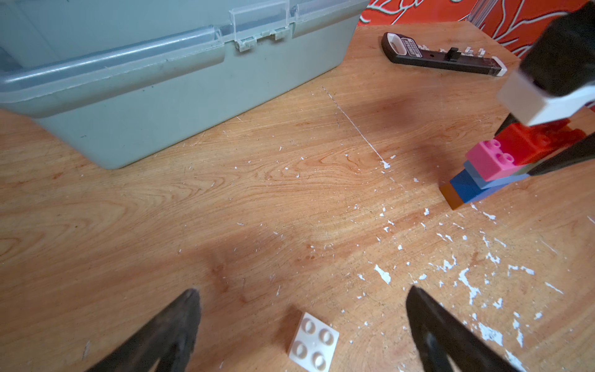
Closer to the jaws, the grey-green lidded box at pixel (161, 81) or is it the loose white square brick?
The loose white square brick

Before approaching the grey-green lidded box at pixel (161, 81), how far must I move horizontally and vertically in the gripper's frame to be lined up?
5.1 inches to the left; 3.0 inches up

